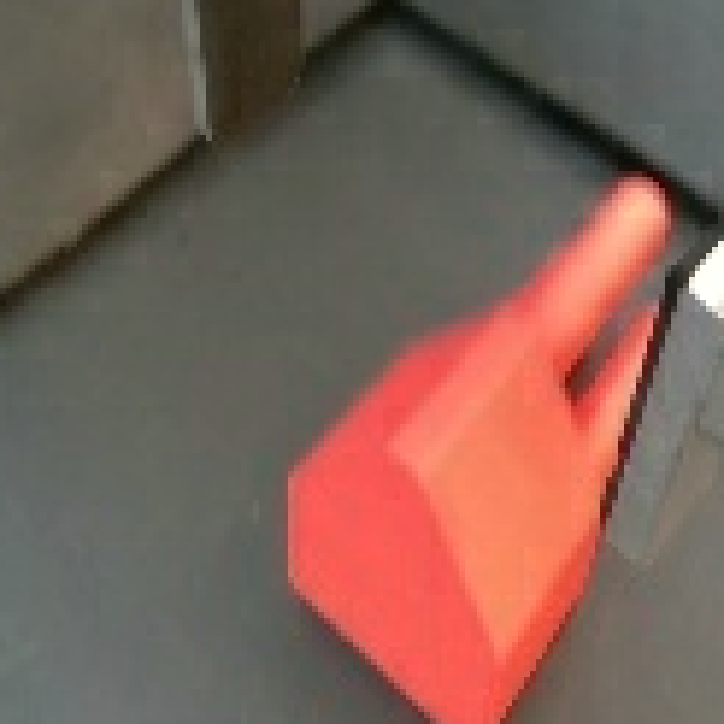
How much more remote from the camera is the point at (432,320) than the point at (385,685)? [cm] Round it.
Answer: Around 6 cm, I think.
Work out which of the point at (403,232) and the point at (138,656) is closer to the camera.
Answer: The point at (138,656), by the look of it.
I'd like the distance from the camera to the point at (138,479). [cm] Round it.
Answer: Around 23 cm.
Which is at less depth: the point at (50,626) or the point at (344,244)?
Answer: The point at (50,626) is closer to the camera.
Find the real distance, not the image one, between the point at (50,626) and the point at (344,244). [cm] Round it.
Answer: Roughly 12 cm.
